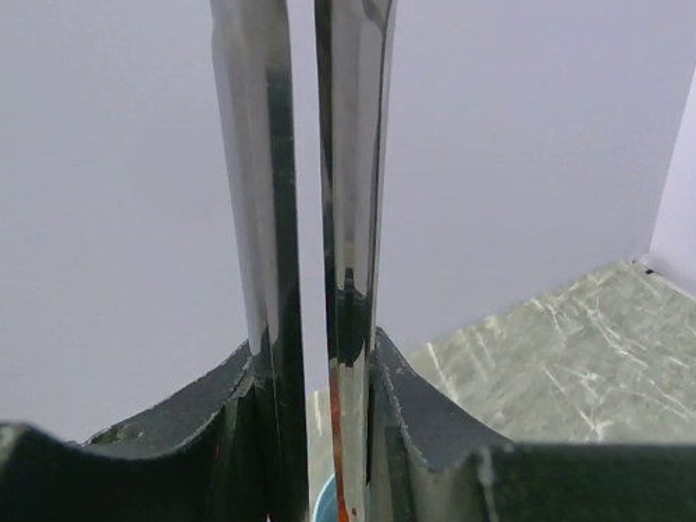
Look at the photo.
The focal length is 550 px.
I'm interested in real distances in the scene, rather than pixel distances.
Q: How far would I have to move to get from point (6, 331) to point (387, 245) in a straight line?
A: 353 millimetres.
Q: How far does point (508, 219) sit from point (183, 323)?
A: 376 millimetres.
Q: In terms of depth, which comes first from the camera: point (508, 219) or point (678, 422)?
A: Point (678, 422).
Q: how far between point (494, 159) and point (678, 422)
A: 321 millimetres.
